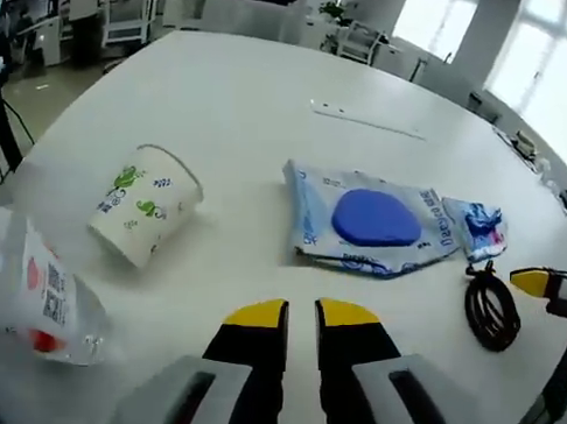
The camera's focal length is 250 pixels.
1. Is the gap between the camera and pixel <463, 80> smaller than 50 cm? Reply YES or NO.
NO
2. Figure out whether pixel <200, 233> or pixel <338, 9> is nearer the camera.
It looks like pixel <200, 233> is nearer.
3. Which is closer: pixel <350, 14>, pixel <274, 277>?
Pixel <274, 277>.
4. How far off is pixel <399, 120> from whoever took this picture?
Its depth is about 49.9 cm.
5. Distance, pixel <350, 14> to pixel <463, 80>?
Looks like 508.0 cm.
6. Estimate depth: pixel <141, 330>.
It's about 14.0 cm away.
